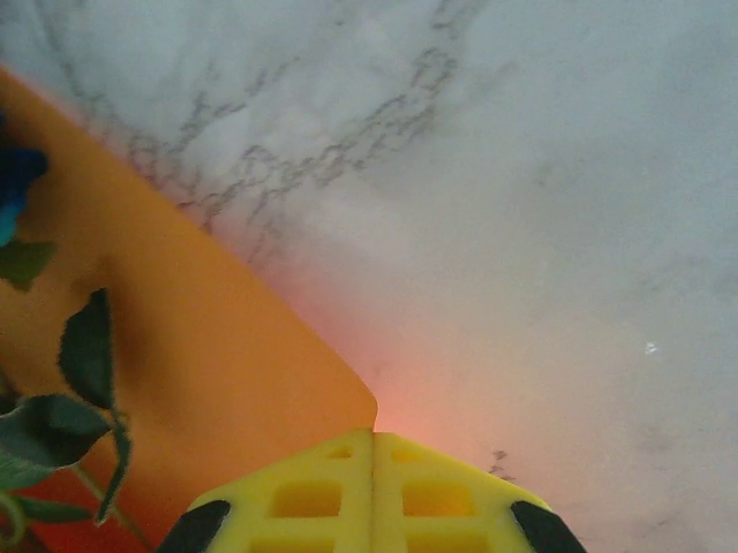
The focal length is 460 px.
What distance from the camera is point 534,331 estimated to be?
99 mm

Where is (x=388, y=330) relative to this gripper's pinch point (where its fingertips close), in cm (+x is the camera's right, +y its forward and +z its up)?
(0.4, 1.9, 2.4)

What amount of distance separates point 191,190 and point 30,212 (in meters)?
0.06

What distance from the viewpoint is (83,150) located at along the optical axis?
0.11 metres

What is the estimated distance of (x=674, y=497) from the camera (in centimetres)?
11.0

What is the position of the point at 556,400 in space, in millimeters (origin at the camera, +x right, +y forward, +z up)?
(44, 107, -28)

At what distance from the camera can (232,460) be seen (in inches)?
6.19

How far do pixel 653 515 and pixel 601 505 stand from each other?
12mm

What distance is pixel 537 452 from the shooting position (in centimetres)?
11.7

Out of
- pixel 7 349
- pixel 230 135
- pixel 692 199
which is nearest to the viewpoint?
pixel 692 199

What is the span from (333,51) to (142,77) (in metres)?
0.05

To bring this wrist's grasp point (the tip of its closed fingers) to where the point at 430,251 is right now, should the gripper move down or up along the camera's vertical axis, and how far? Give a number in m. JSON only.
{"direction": "up", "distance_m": 0.042}

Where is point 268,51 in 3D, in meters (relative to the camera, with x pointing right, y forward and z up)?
(-0.019, 0.087, 0.044)

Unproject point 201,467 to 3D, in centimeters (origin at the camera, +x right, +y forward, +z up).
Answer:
(-6.1, 16.4, -6.8)

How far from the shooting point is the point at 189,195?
0.366 ft

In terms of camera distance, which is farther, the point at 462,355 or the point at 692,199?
the point at 462,355

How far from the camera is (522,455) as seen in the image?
0.12m

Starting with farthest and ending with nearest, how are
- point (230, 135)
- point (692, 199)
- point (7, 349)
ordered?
point (7, 349)
point (230, 135)
point (692, 199)

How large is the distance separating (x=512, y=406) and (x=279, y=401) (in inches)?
2.66

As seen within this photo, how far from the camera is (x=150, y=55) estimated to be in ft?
0.32

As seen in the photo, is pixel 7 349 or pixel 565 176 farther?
pixel 7 349

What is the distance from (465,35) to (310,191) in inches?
1.72

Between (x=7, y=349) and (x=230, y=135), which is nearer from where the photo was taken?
(x=230, y=135)

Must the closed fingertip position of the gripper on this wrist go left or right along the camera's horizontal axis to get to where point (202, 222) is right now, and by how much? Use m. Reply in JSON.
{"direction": "left", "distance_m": 0.043}

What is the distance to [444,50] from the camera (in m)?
0.08

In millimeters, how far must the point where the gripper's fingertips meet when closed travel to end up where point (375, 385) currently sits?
32
